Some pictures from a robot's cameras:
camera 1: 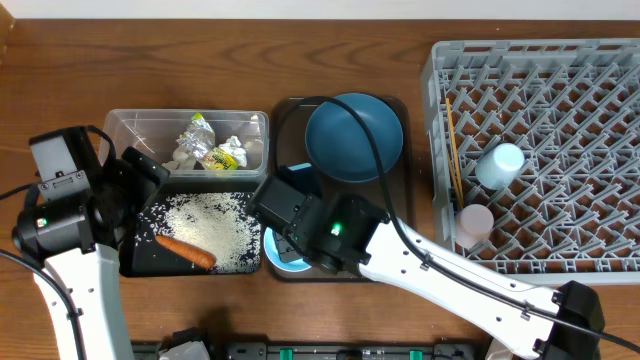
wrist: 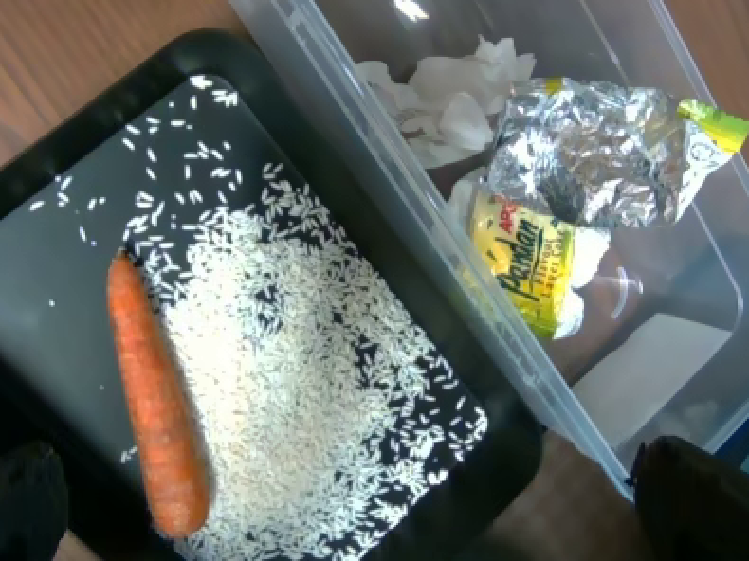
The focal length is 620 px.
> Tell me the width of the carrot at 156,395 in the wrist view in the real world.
0.026 m
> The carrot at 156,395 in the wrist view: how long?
0.130 m
